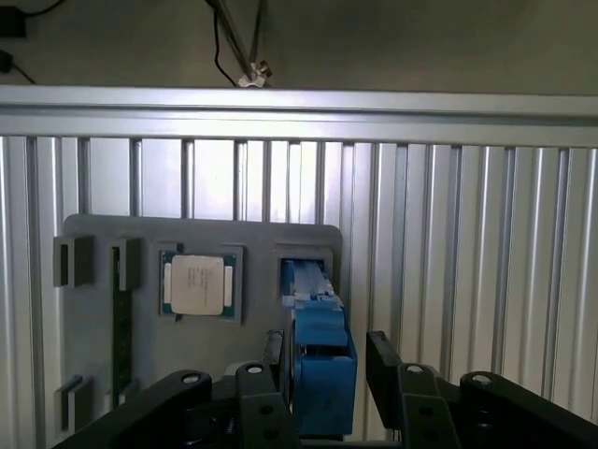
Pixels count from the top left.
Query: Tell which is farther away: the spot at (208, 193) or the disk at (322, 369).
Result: Probably the spot at (208, 193).
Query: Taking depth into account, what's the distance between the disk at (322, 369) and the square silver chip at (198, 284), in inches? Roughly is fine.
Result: About 6 in, straight-line.
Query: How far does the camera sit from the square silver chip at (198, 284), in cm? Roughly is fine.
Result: That's 26 cm.
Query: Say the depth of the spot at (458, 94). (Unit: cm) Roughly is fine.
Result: It's roughly 27 cm from the lens.
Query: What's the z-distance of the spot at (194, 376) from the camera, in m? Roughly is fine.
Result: It's 0.10 m away.
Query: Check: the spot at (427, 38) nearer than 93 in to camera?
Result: yes
